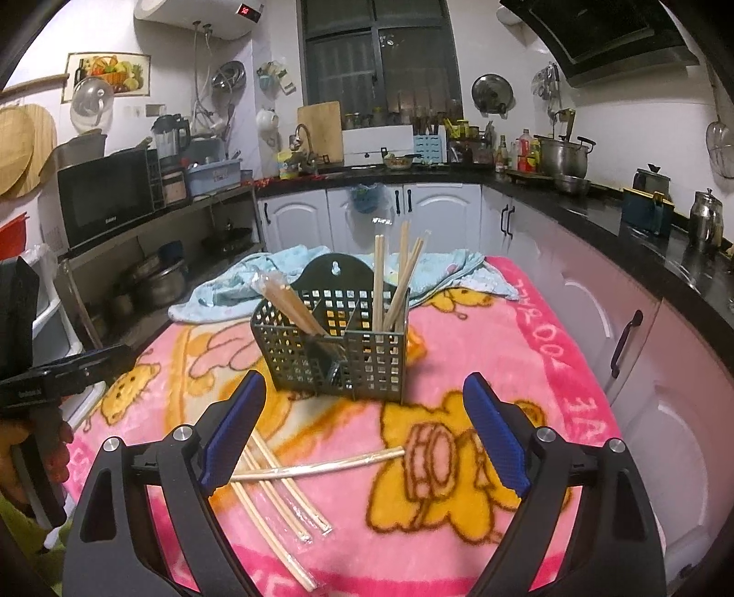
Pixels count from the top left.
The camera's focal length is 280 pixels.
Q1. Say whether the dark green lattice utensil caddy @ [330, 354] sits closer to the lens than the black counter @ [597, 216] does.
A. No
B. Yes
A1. B

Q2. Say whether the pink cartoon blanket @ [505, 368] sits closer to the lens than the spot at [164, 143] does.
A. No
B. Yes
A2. B

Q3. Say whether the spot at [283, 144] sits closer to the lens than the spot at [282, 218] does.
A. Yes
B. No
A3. B

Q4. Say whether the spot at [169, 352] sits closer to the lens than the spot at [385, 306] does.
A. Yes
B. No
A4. B

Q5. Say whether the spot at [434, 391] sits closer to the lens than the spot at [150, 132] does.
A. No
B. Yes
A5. B

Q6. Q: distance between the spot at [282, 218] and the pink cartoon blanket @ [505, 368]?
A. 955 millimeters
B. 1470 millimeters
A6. B

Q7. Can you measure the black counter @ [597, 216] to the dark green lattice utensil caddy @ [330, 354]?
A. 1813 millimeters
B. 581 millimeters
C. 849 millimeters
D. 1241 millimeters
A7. B

